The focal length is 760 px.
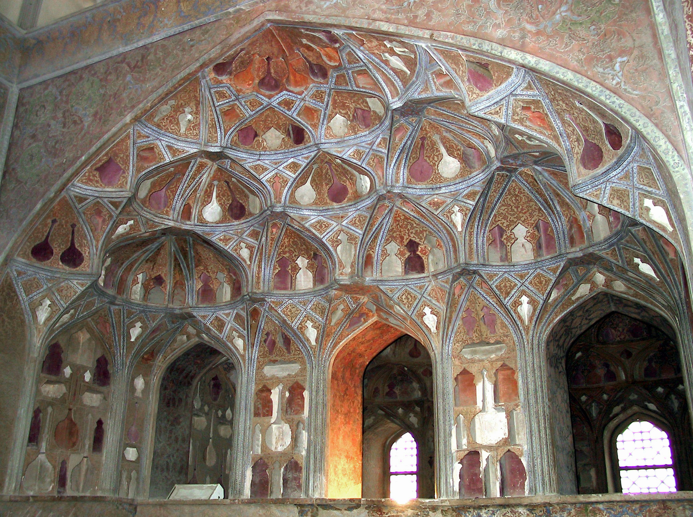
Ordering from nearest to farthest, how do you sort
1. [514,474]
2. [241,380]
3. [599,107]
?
[599,107] < [514,474] < [241,380]

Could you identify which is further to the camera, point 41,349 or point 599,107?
point 41,349

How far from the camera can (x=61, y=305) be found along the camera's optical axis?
11344mm

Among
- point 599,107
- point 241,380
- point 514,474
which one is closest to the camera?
point 599,107

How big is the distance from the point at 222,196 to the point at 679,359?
345 inches

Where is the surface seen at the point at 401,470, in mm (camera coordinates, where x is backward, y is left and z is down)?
(-15922, -1154, 4433)

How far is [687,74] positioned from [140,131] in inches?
278

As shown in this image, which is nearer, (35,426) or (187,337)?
(35,426)

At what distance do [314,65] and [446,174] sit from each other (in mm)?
2470

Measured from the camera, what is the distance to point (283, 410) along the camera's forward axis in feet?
40.1

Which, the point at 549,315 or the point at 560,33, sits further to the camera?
the point at 549,315

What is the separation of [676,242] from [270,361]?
7.06 metres

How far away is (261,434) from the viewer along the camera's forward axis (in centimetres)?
1221

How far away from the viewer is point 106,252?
11.7 m

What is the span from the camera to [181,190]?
11836mm

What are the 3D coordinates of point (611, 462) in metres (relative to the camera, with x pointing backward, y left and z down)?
(-14.29, -4.98, 3.83)

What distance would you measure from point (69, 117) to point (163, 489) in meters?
6.62

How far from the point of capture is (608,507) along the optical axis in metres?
9.24

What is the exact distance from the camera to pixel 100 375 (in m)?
12.7

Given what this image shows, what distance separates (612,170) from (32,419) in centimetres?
870

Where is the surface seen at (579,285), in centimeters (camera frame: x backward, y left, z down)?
(-1079, -330, 39)

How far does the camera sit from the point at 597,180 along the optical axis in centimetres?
831

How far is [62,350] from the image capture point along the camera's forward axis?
12000 millimetres
